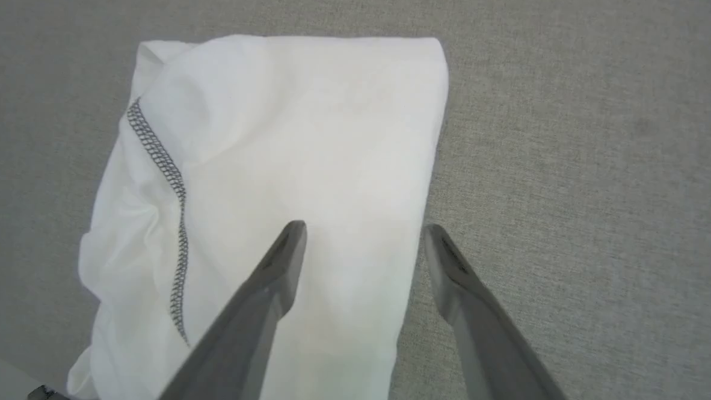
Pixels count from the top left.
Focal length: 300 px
Input: What's the camera's distance to the spot at x=220, y=11? Reply in plain English.
Output: 208 millimeters or so.
Input: how far between the garment @ x=281, y=186 and the spot at x=548, y=313
Reply in plain English.
Output: About 138 millimeters apart.
Input: From where the camera is, is the spot at x=667, y=25 the more distant one compared to the spot at x=252, y=219?
Output: Yes.
Input: Find the depth of the spot at x=409, y=247. Reply in plain English.
Output: It's 131 millimeters away.
